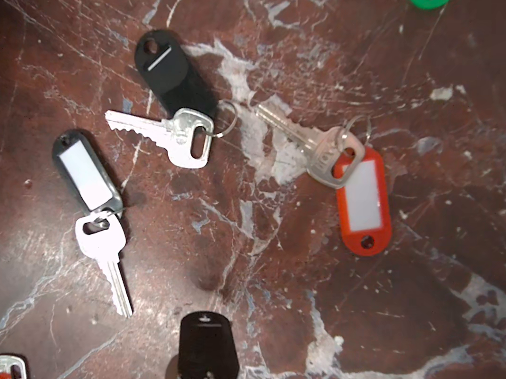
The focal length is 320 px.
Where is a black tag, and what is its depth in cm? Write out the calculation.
Pixel: (181, 89)
Endpoints: (154, 93), (193, 66)
Size in the image = sqrt((193 - 154)^2 + (93 - 66)^2) = 47 px
Real size ≈ 2.1 cm
Distance = focal length * real size / size in the image = 320 * 2.1 / 47 = 14.3 cm
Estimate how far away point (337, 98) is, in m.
0.149
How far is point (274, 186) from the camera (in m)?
0.155
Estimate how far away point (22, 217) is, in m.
0.164
